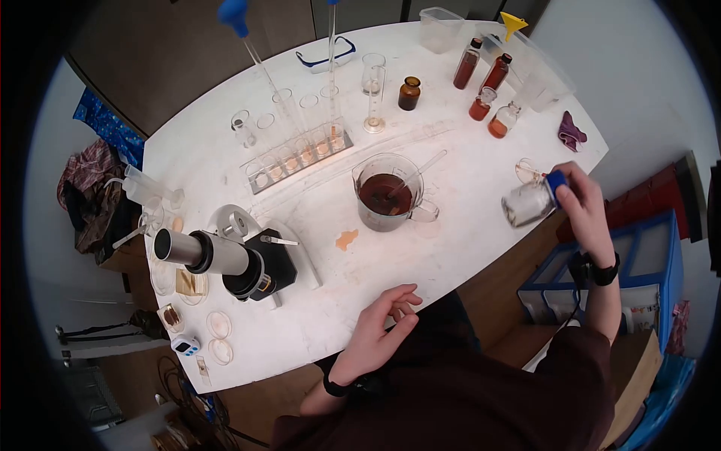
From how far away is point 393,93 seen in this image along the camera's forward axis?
0.50m

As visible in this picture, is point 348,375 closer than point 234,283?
No

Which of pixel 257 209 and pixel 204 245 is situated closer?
pixel 204 245

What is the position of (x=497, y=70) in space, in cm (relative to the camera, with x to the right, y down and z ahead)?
(29.6, -35.9, 41.4)

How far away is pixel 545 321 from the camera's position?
98.2 centimetres

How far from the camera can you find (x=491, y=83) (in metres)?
0.44

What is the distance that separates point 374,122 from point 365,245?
0.26 m

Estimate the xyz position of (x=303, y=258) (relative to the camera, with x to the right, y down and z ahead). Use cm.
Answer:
(-12.4, 6.7, 38.0)

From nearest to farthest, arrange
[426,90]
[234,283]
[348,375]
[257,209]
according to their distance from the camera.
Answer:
[234,283]
[348,375]
[257,209]
[426,90]

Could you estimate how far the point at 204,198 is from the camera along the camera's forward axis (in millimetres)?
418

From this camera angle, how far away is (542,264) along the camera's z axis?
3.777 feet

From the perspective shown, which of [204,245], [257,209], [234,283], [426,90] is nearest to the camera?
[204,245]

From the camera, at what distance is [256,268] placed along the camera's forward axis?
0.23 meters

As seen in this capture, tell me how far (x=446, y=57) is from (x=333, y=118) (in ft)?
1.58

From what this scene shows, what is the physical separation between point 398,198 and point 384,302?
0.17 m

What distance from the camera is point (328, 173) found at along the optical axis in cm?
43.8

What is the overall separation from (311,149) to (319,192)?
90 millimetres

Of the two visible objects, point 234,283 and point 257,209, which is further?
point 257,209

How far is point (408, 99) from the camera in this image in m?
0.47

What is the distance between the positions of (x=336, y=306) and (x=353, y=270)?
0.233 feet

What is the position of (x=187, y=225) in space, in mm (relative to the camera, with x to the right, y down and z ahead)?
(-433, 13, 400)

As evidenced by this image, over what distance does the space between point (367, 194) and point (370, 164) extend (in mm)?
52

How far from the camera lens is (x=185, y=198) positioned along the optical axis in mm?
415
